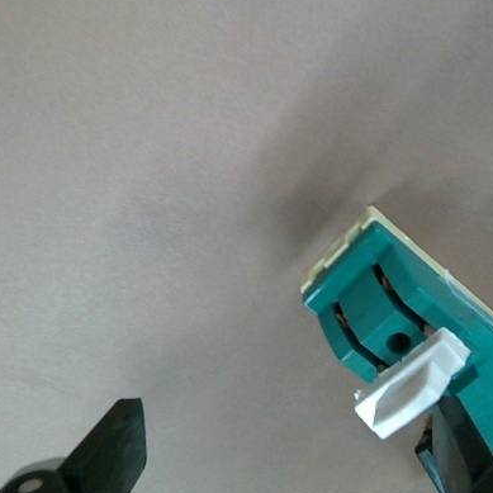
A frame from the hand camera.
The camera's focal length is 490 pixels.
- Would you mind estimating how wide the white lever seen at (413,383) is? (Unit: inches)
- 0.7 inches
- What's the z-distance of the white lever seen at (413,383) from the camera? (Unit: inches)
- 5.9 inches
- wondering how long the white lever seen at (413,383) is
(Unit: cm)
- 4.0 centimeters
